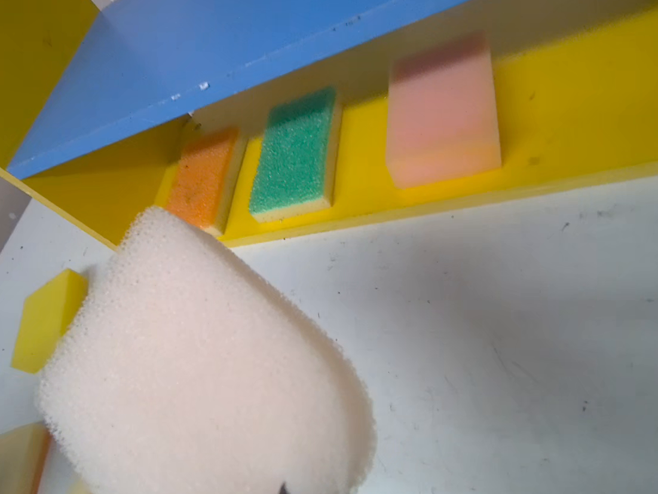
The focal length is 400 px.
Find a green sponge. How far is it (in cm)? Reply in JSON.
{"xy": [292, 190], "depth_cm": 31.7}
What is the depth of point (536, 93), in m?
0.276
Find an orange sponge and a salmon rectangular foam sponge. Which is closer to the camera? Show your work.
Orange sponge: at (204, 177), depth ~ 38.3 cm
Salmon rectangular foam sponge: at (443, 143), depth ~ 25.7 cm
Depths: 25.7 < 38.3
Closer to the camera: salmon rectangular foam sponge
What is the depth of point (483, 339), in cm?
23.3
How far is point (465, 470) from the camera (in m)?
0.208
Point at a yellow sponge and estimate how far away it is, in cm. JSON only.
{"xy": [53, 304], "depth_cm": 42.7}
